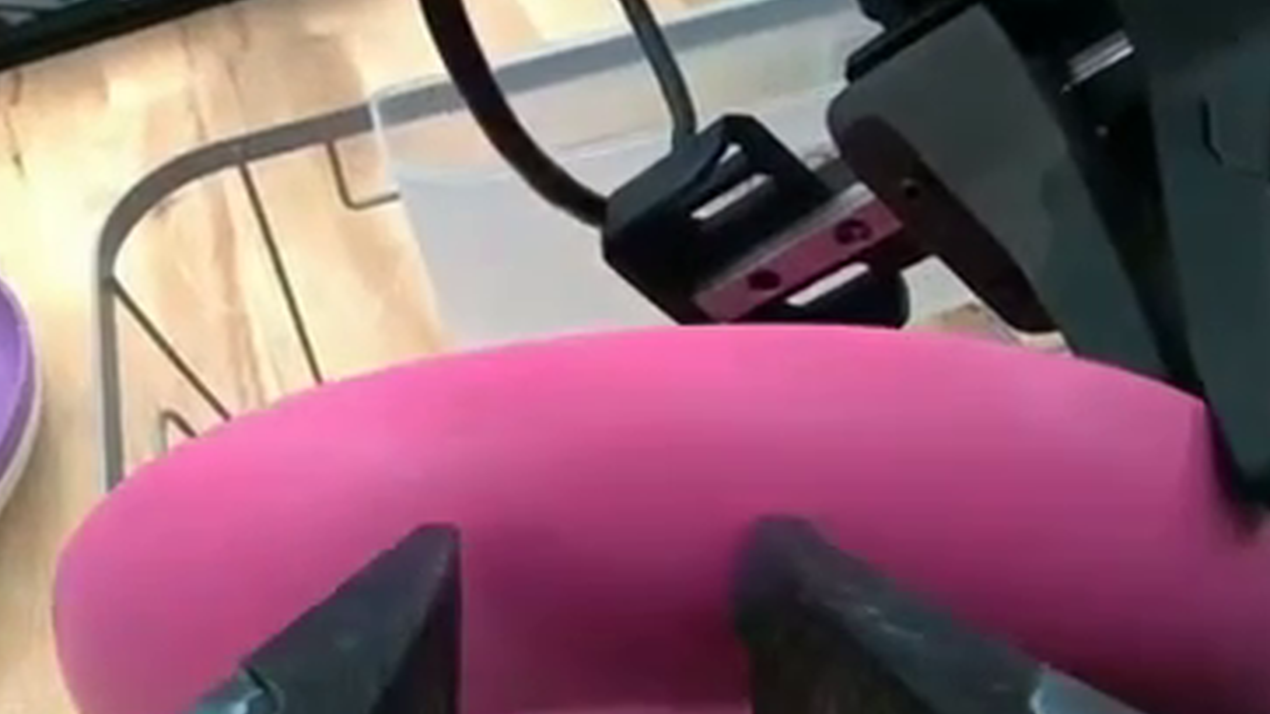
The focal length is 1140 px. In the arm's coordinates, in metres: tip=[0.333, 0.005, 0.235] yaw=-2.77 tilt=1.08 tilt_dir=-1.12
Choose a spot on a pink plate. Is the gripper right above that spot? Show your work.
Pink plate: pixel (680, 589)
Going straight down, the gripper lands at: (608, 582)
Offset right in the picture ≈ 0.007 m
Offset up in the picture ≈ -0.001 m
Picture right, in the arm's axes = (cos(yaw), sin(yaw)) = (cos(-2.77), sin(-2.77)) = (-0.932, -0.363)
Picture up, in the arm's axes = (-sin(yaw), cos(yaw)) = (0.363, -0.932)
Move = offset right × picture right + offset up × picture up = 0.007 × (-0.932, -0.363) + (-0.001) × (0.363, -0.932) = (-0.007, -0.002) m
Goal = tip + move = (0.333, 0.005) + (-0.007, -0.002) = (0.326, 0.003) m
Distance to move = √((-0.007)² + (-0.002)²) = 0.007 m
Lined up (within 0.02 m)? 0.007 < 0.02, so yes
